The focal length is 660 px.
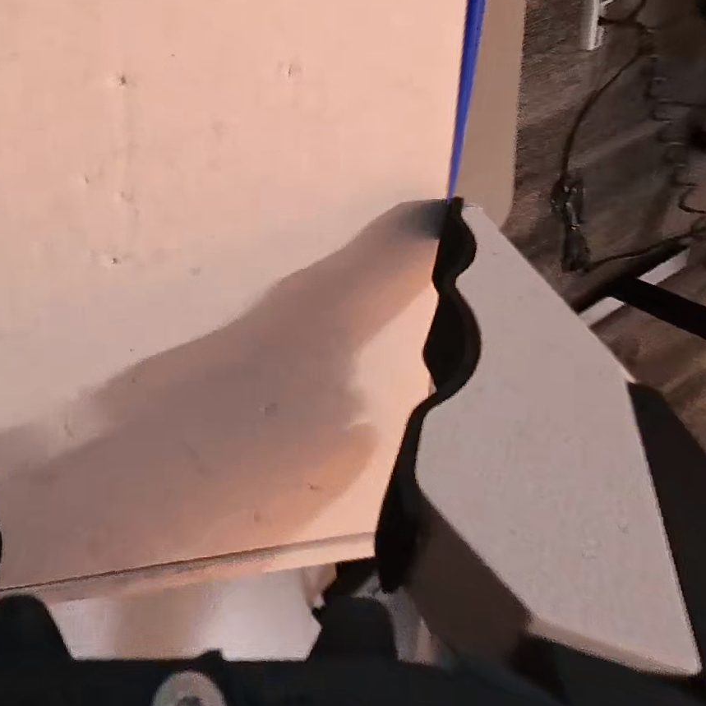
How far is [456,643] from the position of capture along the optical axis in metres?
0.079

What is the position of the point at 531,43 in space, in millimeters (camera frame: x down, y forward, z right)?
(-697, 1516, 371)

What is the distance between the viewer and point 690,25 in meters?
1.883

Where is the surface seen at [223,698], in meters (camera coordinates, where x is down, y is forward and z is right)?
(0.026, 0.055, -0.011)

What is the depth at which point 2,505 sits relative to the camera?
129 mm

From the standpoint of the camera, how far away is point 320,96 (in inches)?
4.86

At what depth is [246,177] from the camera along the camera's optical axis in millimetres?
124

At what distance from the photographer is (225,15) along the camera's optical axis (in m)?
0.110

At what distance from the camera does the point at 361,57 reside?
0.124 metres

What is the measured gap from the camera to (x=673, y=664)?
7.0cm

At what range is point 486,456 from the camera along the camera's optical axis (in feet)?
0.274
